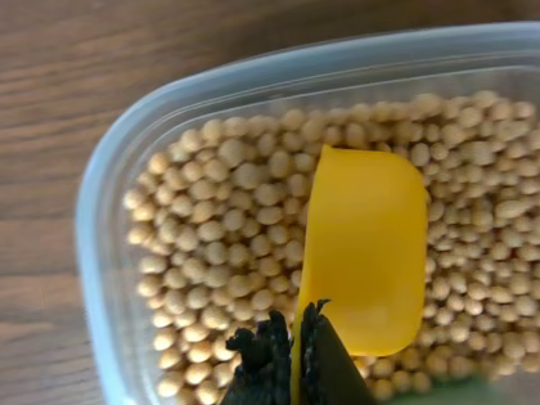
Input: Out of the point at <264, 337> and the point at <68, 171>, which one is the farther away? Reply in plain English.
Output: The point at <68, 171> is farther.
Input: So how far away from us is the point at <175, 154> in this picture? [centimeters] Reply in plain English.
Output: I'd say 12.2 centimetres.
Input: Need depth of the point at <288, 49> from the camera. [centimeters] Reply in plain English.
Output: It's about 17.9 centimetres away.
Input: What distance is the point at <49, 305> from the camera at? [centimeters] Reply in plain English.
Output: About 18.4 centimetres.
Input: How far is the point at <214, 136> from where the picture was taken? [centimeters] Reply in plain English.
Output: About 12.2 centimetres.
